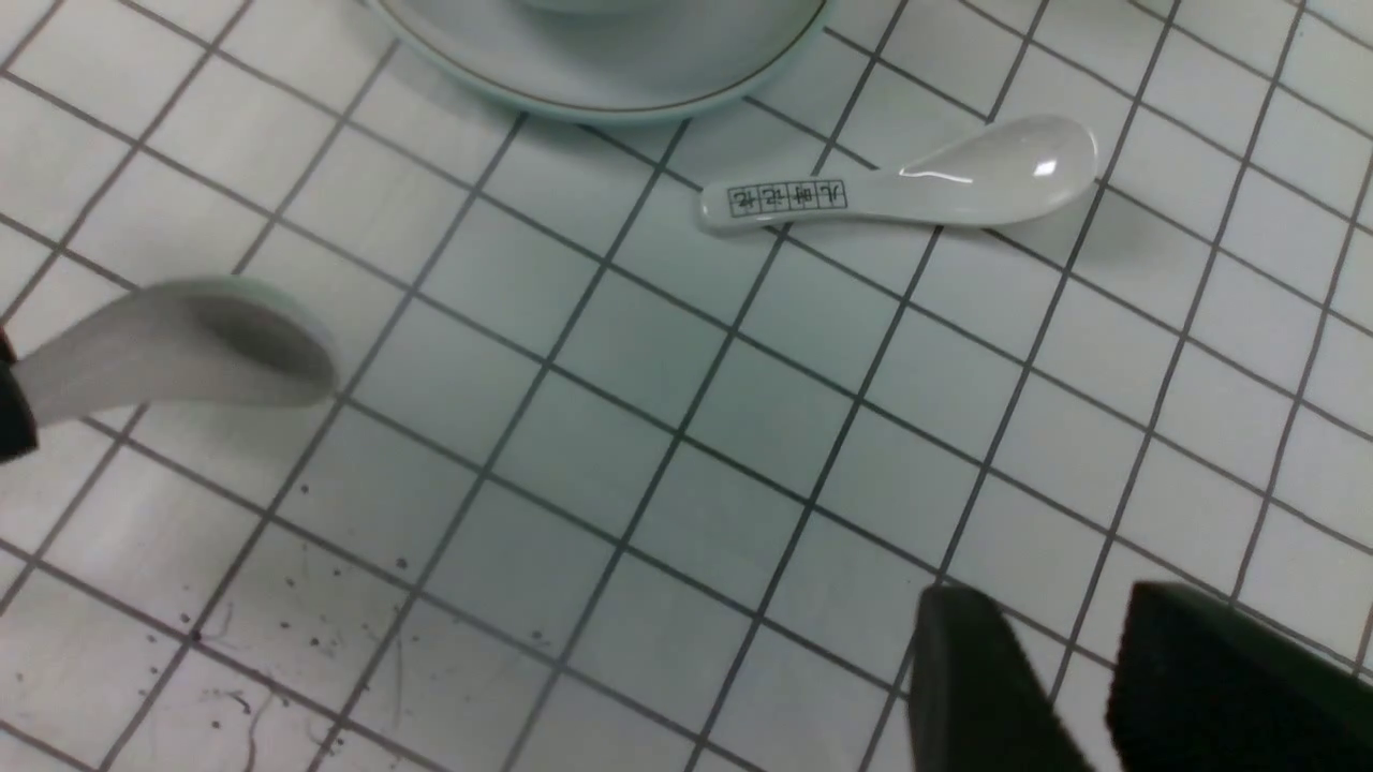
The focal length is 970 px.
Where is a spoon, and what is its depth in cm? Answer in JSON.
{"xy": [1017, 169], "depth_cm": 33.6}
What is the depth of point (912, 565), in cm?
31.6
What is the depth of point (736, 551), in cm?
30.8
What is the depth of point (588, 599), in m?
0.297
